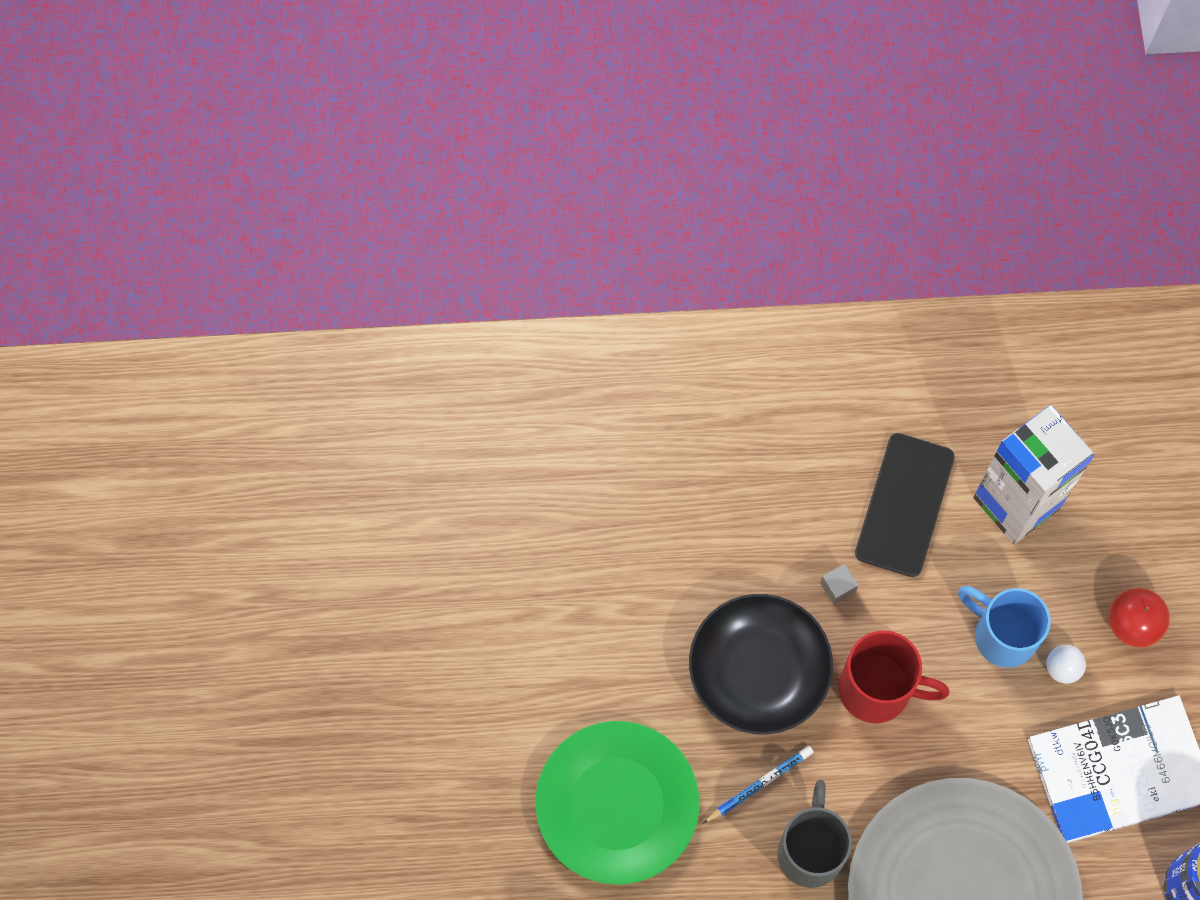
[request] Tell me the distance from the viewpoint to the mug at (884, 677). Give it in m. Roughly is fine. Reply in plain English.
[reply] The camera is separated from the mug at (884, 677) by 2.4 metres.
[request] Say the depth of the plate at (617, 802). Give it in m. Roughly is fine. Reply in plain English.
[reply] The distance from the camera to the plate at (617, 802) is 2.4 metres.
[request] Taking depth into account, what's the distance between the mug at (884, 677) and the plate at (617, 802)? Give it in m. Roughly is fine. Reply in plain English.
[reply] The mug at (884, 677) and the plate at (617, 802) are 0.3 metres apart.
